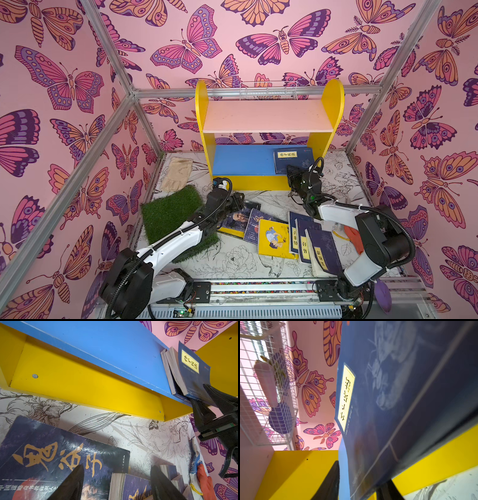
<question>What does the arm have to do, in the gripper's frame, to bring its fingertips to the yellow label at pixel (190, 361), in inches? Write numbers in words.</question>
<answer>Eight inches to the right, three inches up and nine inches forward</answer>
